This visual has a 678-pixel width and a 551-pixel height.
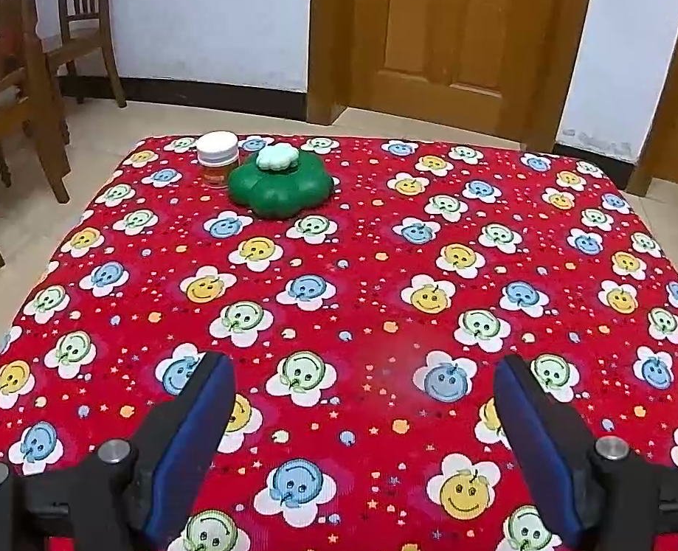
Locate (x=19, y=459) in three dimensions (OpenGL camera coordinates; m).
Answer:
(-0.193, -0.114, -0.207)

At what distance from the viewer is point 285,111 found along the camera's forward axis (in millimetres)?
1779

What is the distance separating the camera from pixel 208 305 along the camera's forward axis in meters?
0.305

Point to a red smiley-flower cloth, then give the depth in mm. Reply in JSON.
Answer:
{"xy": [375, 285], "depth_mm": 327}

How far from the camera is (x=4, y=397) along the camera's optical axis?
0.771ft

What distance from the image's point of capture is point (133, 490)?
6.9 centimetres

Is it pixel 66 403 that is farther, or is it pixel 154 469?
pixel 66 403

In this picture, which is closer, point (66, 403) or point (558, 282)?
point (66, 403)

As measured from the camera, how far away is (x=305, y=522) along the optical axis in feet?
0.659

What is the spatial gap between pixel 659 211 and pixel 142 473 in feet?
6.199

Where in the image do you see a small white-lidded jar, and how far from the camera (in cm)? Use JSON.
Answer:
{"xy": [217, 157], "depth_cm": 39.7}

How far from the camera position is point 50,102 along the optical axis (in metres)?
1.244

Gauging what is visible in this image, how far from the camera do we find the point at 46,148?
122.3 centimetres

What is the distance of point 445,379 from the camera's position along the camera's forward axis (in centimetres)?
26.5

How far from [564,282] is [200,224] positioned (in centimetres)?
30.5

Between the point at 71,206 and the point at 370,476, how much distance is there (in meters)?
1.483

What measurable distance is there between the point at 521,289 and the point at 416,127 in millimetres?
1594

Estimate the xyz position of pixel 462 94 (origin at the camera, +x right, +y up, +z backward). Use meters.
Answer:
(0.495, 0.732, -1.684)

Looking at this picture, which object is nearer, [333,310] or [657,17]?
[333,310]

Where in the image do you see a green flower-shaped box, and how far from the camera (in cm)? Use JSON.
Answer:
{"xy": [281, 189], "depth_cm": 38.0}
